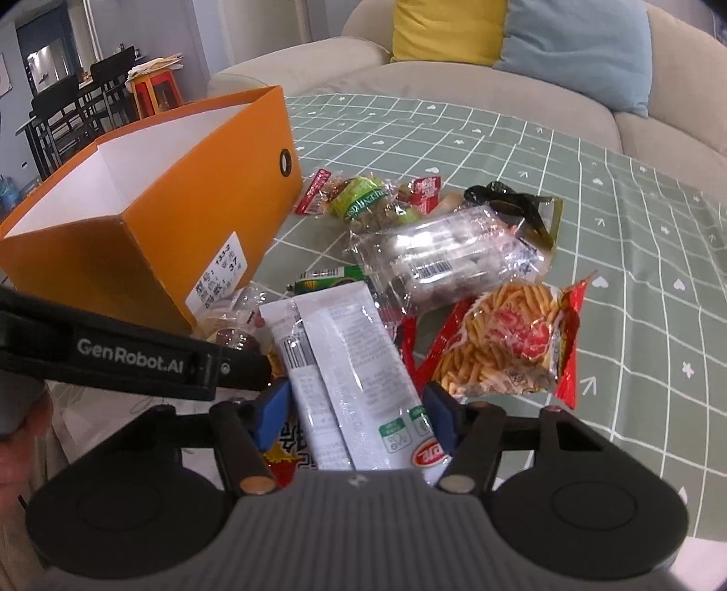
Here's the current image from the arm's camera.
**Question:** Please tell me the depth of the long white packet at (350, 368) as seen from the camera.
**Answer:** 15.8 cm

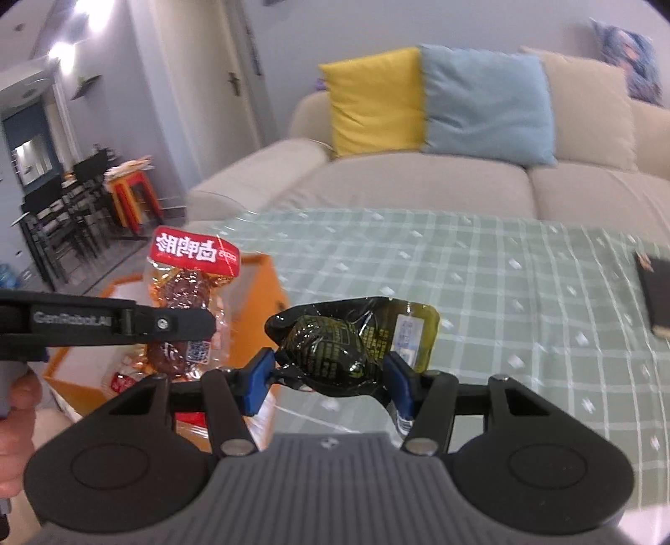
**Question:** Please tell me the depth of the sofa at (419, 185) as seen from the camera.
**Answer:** 75.5 cm

